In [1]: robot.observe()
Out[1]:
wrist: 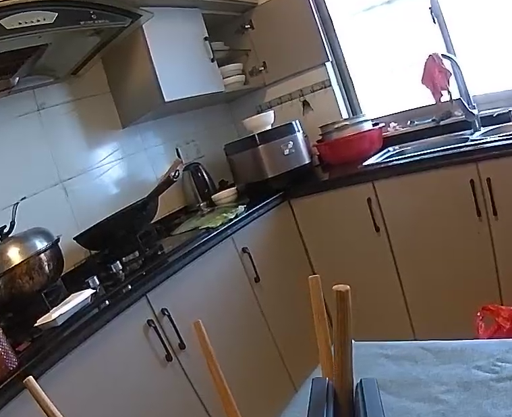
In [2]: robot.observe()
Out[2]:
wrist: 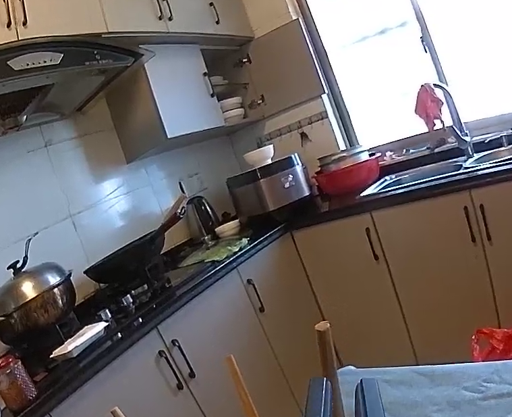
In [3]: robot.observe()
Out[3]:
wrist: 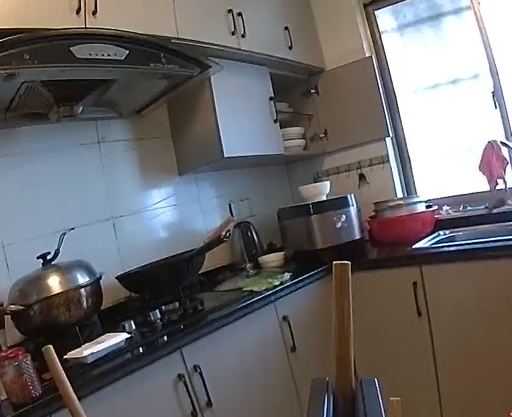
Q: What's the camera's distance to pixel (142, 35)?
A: 125 centimetres
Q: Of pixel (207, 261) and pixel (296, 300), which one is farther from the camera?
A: Pixel (207, 261)
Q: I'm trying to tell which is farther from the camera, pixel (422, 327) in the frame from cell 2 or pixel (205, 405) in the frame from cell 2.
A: Pixel (422, 327) in the frame from cell 2
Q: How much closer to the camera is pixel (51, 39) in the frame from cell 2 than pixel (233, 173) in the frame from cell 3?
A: 95 centimetres
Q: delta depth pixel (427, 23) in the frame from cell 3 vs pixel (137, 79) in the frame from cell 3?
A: 54 centimetres
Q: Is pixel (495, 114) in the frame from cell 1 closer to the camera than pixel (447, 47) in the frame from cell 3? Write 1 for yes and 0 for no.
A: 1
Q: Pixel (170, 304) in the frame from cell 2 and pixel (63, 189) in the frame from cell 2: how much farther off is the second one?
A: 38 centimetres
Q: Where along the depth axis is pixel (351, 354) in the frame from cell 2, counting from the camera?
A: 166 centimetres
